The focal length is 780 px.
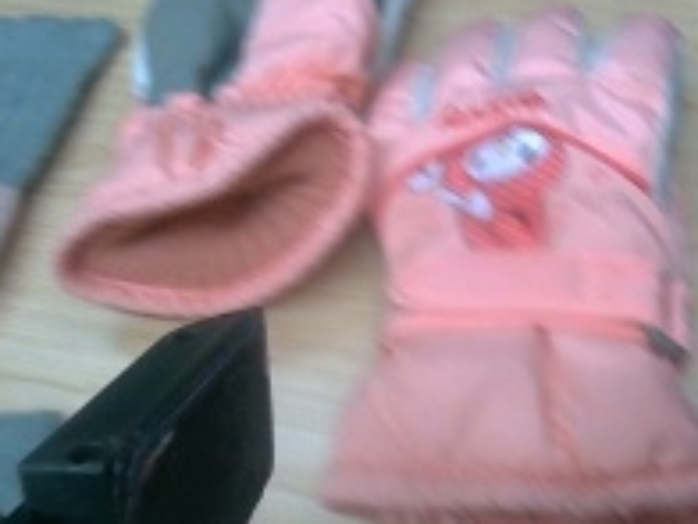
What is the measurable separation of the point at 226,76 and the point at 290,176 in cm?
5.8

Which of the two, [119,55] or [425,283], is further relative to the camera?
[119,55]

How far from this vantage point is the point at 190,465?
7.8 centimetres

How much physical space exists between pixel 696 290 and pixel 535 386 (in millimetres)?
92

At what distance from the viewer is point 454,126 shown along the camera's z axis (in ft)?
0.78

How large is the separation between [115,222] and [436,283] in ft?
0.32

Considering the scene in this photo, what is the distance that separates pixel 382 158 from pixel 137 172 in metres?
0.07

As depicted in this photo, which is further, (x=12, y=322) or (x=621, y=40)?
(x=12, y=322)

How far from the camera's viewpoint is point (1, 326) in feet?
0.90

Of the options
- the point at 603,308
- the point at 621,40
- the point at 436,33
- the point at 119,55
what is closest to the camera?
the point at 603,308

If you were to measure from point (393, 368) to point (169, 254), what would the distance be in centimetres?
9.6

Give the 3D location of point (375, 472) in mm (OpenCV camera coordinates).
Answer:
(6, 47, 171)

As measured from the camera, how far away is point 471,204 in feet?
0.72

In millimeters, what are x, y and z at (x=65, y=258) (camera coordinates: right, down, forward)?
(-81, 0, 245)

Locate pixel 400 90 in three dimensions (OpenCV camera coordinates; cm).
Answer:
(1.9, -5.7, 26.7)

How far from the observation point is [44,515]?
2.65 inches

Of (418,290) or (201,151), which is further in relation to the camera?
(201,151)

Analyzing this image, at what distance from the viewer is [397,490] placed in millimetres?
168

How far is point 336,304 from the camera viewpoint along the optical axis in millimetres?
253

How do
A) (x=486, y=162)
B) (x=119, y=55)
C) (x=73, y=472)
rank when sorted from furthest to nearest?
(x=119, y=55) → (x=486, y=162) → (x=73, y=472)

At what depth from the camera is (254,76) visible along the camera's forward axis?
10.46 inches

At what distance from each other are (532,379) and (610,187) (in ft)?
0.21

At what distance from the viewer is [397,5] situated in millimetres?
310
